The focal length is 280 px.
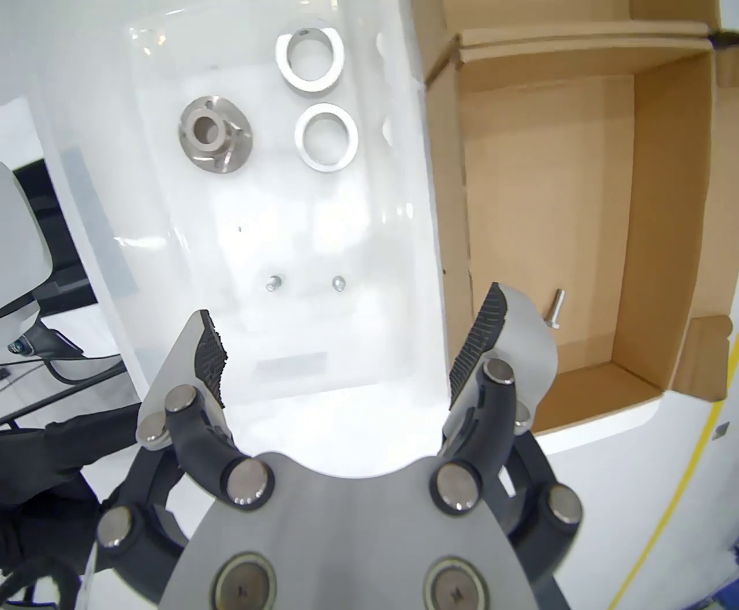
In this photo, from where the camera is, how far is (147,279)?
0.26 metres

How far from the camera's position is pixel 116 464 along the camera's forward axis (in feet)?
3.79

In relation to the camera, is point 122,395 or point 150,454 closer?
point 150,454

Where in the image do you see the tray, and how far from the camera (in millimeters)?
[277,203], 241 millimeters

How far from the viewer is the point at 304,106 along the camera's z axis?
21.6 cm

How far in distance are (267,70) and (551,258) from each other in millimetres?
305

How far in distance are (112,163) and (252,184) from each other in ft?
0.38

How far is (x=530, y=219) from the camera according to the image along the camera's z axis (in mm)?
255

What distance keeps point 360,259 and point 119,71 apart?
0.800 feet

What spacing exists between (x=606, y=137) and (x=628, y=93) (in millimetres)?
43

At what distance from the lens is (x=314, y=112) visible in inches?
8.14

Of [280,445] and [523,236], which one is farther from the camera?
[280,445]

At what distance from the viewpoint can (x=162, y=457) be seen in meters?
0.08

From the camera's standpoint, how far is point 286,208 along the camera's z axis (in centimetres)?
24.3

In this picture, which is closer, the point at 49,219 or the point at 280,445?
the point at 280,445

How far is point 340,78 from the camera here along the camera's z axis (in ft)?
0.69

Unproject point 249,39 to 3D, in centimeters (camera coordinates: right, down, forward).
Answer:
(-7.8, -19.4, 19.9)

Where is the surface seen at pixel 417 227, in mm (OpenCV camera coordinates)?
(59, -63, 255)
